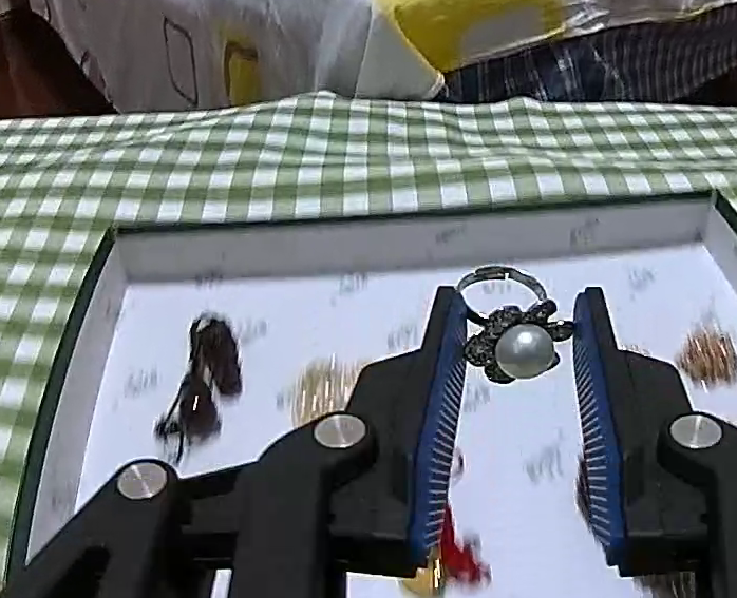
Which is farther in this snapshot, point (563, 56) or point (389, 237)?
point (563, 56)

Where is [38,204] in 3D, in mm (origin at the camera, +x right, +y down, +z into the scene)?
(-221, -48, 390)

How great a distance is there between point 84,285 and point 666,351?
0.905ft

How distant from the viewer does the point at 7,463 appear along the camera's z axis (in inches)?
10.15

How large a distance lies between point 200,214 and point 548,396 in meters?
0.23

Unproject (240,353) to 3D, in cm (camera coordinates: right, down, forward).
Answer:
(-6.1, 2.7, 30.4)

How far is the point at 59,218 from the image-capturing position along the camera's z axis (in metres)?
0.38

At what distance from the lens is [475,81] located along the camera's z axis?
572mm

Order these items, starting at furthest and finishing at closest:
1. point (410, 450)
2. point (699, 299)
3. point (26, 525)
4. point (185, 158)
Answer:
point (185, 158)
point (699, 299)
point (26, 525)
point (410, 450)

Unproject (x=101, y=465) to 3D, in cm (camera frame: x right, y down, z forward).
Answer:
(-11.6, 7.6, 25.9)

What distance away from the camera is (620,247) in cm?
33.9

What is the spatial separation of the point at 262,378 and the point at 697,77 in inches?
35.89

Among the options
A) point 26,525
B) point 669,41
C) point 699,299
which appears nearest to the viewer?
point 26,525

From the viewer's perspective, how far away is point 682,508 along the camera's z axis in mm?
71

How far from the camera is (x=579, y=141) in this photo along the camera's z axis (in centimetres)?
46.9

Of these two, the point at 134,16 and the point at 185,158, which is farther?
the point at 134,16

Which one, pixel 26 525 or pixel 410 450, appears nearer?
pixel 410 450

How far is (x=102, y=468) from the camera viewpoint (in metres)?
0.26

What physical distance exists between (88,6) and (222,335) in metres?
1.10

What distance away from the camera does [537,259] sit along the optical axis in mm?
339

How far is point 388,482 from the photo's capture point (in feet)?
0.27

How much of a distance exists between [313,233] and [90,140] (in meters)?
0.29
